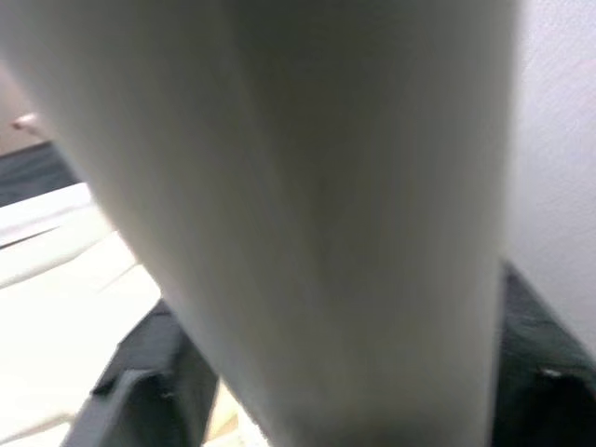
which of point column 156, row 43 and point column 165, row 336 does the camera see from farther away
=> point column 165, row 336
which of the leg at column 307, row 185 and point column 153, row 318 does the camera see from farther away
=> point column 153, row 318
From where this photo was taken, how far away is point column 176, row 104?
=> around 4.3 centimetres
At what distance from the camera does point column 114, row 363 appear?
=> around 6.3 centimetres
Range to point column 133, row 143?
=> around 4.7 centimetres
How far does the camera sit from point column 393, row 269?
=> around 5.2 centimetres
